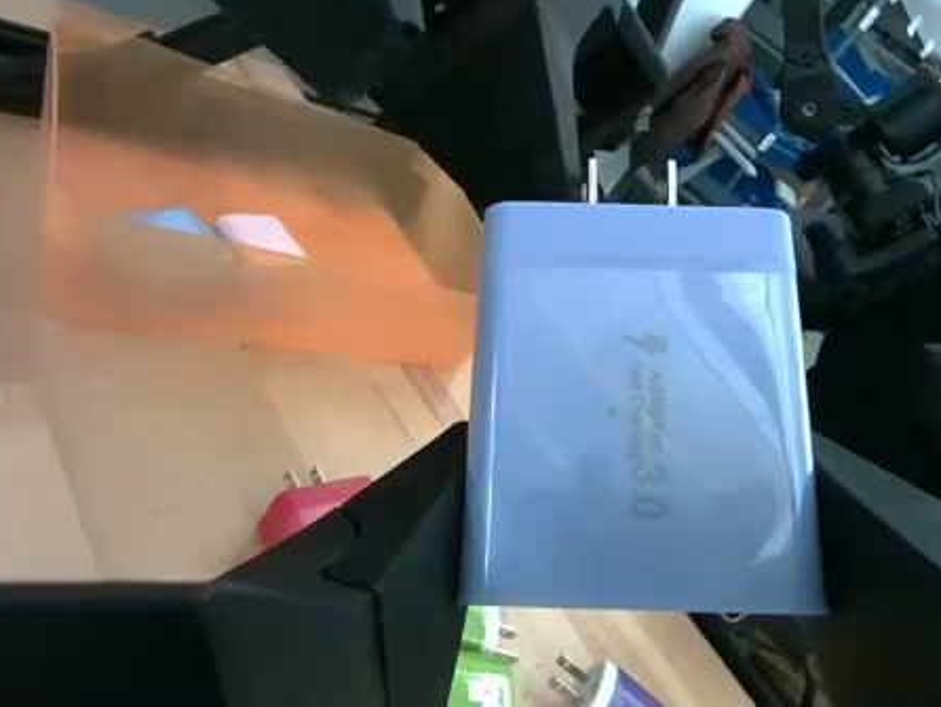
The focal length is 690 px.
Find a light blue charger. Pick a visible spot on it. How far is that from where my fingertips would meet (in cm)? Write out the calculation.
Where the fingertips would meet: at (622, 453), depth ≈ 11.0 cm
Light blue charger: at (644, 471), depth ≈ 8.6 cm
Ahead = object depth - fingertip depth = 8.6 - 11.0 = -2.4 cm
Right of the fingertips ≈ 0.1 cm
Down from the fingertips ≈ -0.2 cm
Total distance = sqrt(ahead^2 + right^2 + down^2) = sqrt((-2.4)^2 + 0.1^2 + (-0.2)^2) = 2.4 cm
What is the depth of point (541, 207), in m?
0.097
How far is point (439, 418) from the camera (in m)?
0.412
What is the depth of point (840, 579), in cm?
8.2
